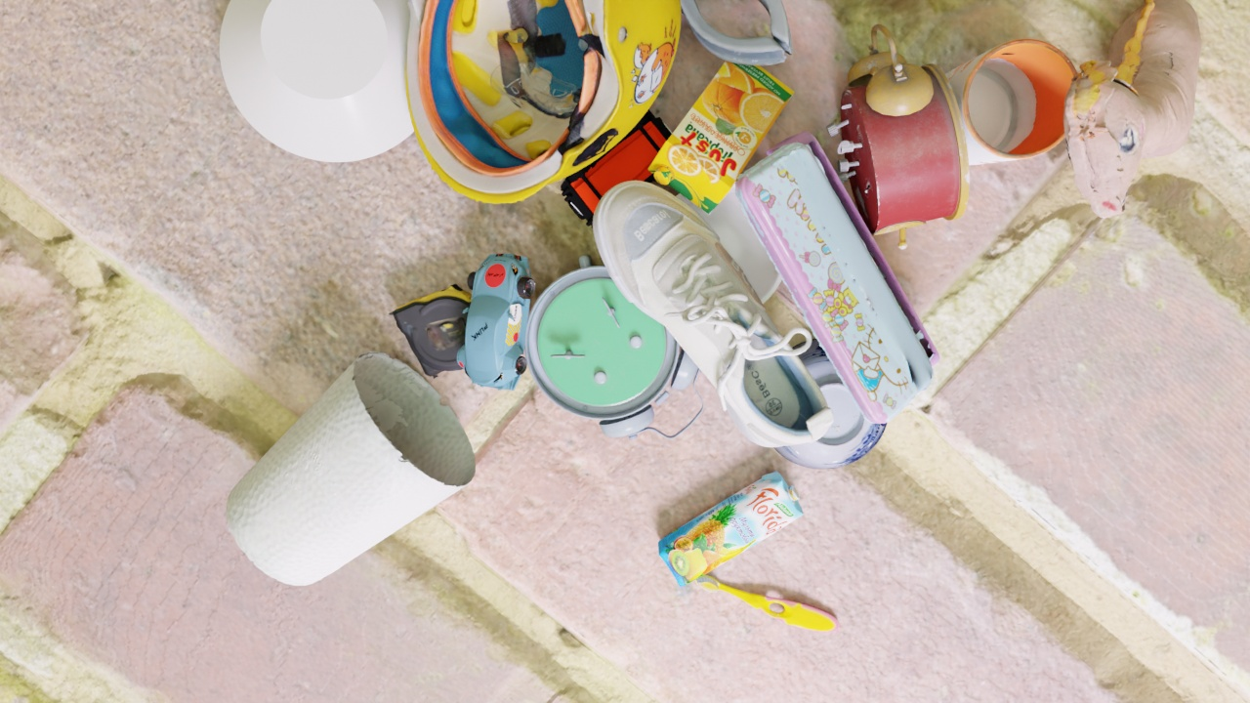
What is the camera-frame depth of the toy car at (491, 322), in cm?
70.0
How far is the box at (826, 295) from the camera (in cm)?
68.1
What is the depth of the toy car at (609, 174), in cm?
71.9
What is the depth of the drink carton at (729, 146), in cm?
68.7
